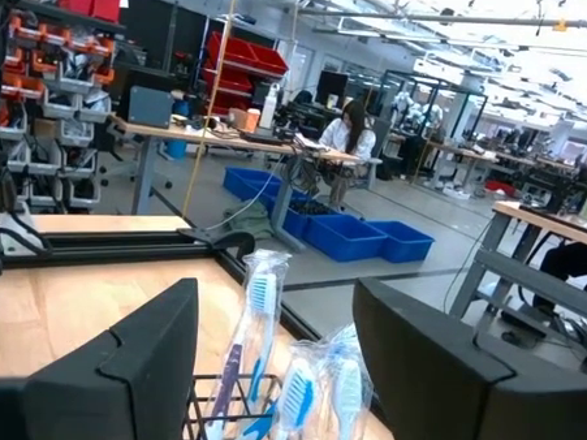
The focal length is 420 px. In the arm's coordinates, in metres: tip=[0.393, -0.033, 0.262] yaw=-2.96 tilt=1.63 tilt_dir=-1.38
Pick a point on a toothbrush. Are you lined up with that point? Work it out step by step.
Toothbrush: pixel (294, 404)
Spot straight below the gripper: below the image
Error right in the image ≈ 0.035 m
Error up in the image ≈ 0.068 m
Image right, in the arm's axes = (cos(yaw), sin(yaw)) = (cos(-2.96), sin(-2.96)) = (-0.984, -0.181)
Image up, in the arm's axes = (-sin(yaw), cos(yaw)) = (0.181, -0.984)
Move = error right · image right + error up · image up = 0.035 · (-0.984, -0.181) + 0.068 · (0.181, -0.984) = (-0.022, -0.073) m
Target = tip + move = (0.393, -0.033) + (-0.022, -0.073) = (0.371, -0.106) m
Length of the move = √((-0.022)² + (-0.073)²) = 0.076 m
Lined up (within 0.02 m)? 0.076 ≥ 0.02, so no
